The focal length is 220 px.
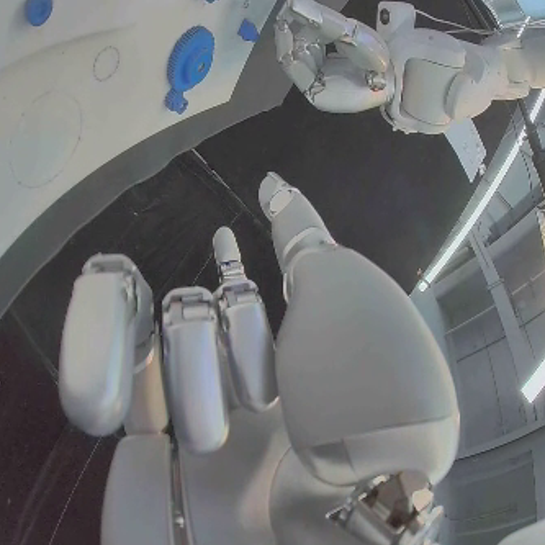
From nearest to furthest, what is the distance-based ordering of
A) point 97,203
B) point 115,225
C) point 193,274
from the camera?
point 97,203, point 115,225, point 193,274

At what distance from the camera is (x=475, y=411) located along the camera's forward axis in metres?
1.750

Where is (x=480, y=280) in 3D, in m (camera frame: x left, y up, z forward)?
(-2.730, -0.102, 2.105)

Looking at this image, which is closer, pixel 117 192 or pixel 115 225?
pixel 117 192

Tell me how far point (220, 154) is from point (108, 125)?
31.32 inches

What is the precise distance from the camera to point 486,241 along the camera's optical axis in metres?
2.155

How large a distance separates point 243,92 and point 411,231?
101.4 centimetres

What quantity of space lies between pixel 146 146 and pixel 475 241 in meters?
3.304

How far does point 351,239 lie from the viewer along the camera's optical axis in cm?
102.2

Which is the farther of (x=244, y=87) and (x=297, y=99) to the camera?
(x=297, y=99)

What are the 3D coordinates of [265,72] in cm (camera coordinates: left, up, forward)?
(2.1, 34.8, 40.7)

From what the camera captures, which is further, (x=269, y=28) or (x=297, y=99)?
(x=297, y=99)

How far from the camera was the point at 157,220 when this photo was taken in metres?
0.682

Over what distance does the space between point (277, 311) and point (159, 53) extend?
781mm

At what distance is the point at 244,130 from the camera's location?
88.8 cm

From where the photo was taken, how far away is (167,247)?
2.343 feet

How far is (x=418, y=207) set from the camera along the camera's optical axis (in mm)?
969

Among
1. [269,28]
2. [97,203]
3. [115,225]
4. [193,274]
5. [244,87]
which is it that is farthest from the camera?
[193,274]

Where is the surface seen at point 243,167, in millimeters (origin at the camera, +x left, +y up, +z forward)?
(132, 365, 921)

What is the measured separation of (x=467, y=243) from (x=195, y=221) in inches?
124.94

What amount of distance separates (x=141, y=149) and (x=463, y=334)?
3528mm

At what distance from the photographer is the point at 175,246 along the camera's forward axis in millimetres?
736

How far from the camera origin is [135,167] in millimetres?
245
